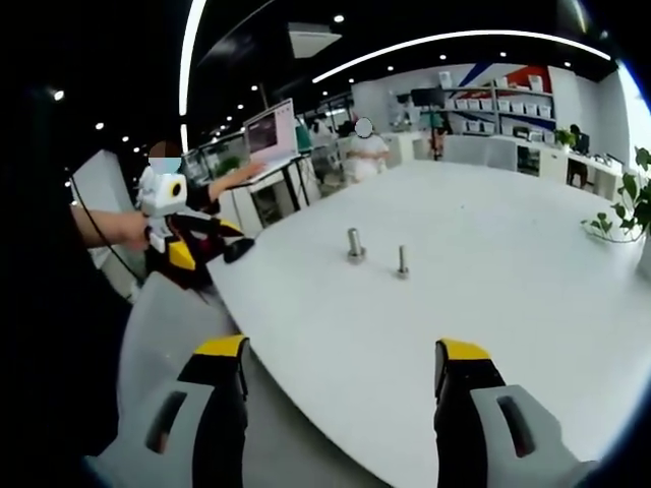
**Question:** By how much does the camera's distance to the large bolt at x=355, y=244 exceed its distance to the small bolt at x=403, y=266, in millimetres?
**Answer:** 54 mm

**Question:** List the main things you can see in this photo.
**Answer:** There are two metal bolts on a white table, gripper jaws with yellow tips, a green plant, a laptop, shelves and some people in an office.

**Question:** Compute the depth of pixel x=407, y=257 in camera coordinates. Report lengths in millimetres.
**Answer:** 390 mm

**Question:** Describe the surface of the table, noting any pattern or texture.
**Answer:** The tabletop is plain white and looks smooth, with no obvious pattern.

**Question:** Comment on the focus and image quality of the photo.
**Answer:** The photo is a soft, slightly blurry wide-angle view with curved distortion and dark edges.

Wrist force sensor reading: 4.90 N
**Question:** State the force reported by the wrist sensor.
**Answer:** 4.90 N

